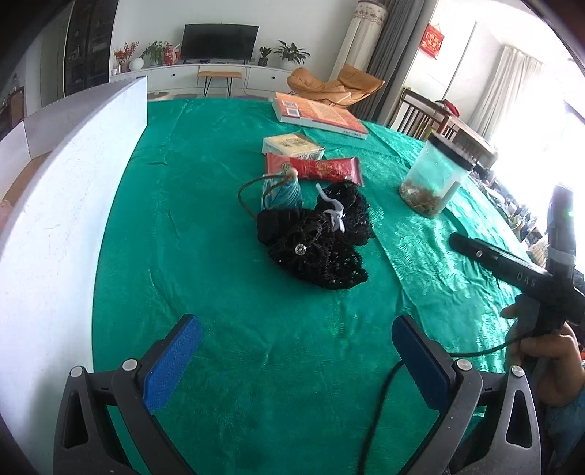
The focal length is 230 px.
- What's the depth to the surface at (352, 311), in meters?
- 0.178 meters.
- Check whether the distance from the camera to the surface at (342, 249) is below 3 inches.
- No.
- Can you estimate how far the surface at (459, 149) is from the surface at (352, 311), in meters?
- 0.311 meters.
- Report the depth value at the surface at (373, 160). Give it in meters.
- 0.396 meters.
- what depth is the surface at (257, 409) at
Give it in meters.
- 0.114 meters.
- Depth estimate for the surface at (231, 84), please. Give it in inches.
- 78.8 inches.
